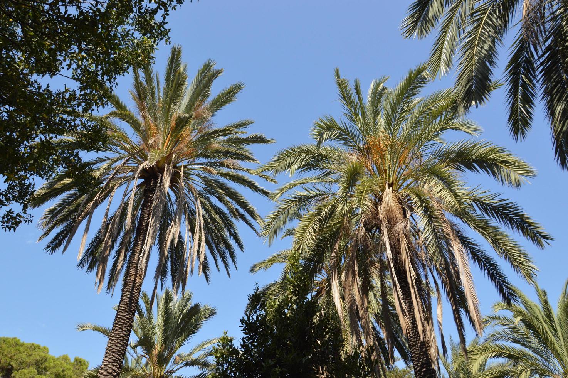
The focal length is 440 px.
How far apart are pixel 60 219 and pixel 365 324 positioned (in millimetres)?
10125

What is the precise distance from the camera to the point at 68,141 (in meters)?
12.2

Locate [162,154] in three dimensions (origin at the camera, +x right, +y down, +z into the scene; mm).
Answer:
(-3426, -986, 12555)

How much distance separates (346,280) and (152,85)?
8553mm

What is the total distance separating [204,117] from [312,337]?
28.0 ft

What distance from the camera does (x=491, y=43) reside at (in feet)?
25.3

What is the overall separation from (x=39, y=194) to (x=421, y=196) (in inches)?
414

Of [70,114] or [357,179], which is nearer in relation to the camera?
[70,114]

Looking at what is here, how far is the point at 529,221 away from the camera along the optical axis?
10.1 m

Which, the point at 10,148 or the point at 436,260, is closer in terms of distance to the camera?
the point at 10,148

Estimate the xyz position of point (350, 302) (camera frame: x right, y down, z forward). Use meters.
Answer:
(1.56, 2.66, 10.38)

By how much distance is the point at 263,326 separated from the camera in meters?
7.41

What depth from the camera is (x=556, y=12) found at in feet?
23.3

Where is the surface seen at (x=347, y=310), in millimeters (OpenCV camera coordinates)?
(1637, 3149, 11539)

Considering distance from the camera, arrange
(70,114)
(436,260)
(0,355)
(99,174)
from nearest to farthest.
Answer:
(70,114), (436,260), (99,174), (0,355)

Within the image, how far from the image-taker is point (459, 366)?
19719mm

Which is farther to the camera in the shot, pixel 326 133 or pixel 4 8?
pixel 326 133

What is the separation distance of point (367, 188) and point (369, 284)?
13.5ft

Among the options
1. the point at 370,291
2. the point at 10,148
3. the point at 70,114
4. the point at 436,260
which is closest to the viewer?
the point at 10,148

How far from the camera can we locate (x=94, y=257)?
15242mm

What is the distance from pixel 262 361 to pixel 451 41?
702cm

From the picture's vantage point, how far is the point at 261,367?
6891mm

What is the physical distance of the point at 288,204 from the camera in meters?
12.2
